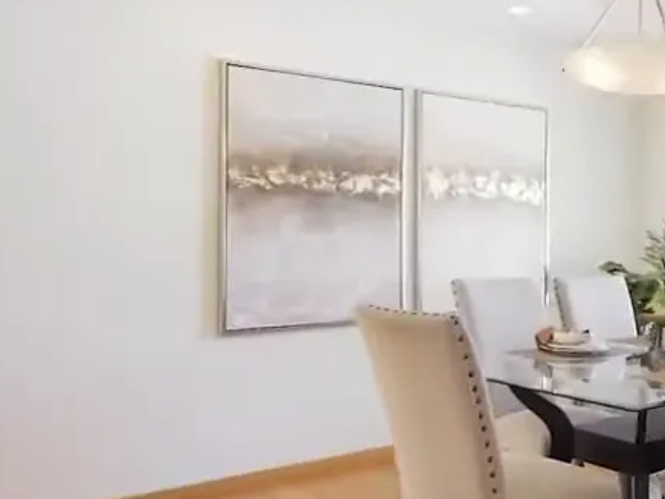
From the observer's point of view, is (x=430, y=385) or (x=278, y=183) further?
(x=278, y=183)

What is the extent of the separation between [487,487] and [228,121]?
2514 mm

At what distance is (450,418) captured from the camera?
2.44 meters

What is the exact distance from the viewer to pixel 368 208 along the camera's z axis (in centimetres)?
473

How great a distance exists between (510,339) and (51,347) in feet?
6.22

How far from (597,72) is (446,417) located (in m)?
1.57

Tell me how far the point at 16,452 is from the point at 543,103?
3.31m

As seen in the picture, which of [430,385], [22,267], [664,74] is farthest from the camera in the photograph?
[22,267]

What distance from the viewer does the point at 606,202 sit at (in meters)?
5.68

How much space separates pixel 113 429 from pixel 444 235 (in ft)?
6.18

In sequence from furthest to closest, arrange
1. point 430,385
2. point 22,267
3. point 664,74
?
point 22,267
point 664,74
point 430,385

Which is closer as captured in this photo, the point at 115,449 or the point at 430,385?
the point at 430,385

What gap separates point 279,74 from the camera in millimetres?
4508

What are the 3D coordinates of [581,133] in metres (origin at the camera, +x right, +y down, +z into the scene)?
(1.61, -0.76, 5.54)

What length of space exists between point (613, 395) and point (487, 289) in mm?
1162

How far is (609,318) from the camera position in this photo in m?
3.99

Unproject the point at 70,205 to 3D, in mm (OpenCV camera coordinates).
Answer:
(-1024, -189, 4157)

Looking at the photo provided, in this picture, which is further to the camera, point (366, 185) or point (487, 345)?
point (366, 185)

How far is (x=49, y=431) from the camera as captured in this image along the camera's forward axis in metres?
4.14

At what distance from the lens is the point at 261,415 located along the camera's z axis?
15.1 ft

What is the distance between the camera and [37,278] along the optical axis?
4104 millimetres

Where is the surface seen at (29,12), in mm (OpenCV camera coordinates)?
(-1143, -955, 4024)

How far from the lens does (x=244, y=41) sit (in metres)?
4.47
